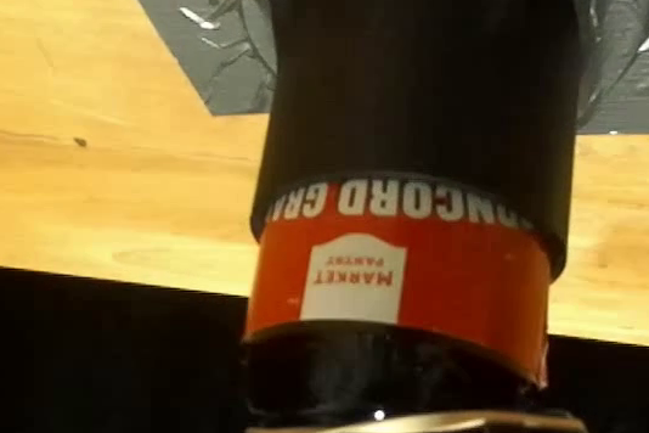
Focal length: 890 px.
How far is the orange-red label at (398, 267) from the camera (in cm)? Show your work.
True size ≈ 6.5 cm
Endpoints: (260, 246), (546, 291)
Size in pixels = √((546 - 260)² + (291 - 246)²) = 290 px
Depth = focal length × true size / size in pixels = 890 × 6.5 / 290 = 19.9 cm
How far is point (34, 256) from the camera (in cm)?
46.5
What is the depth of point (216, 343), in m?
0.744
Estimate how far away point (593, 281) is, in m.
0.398
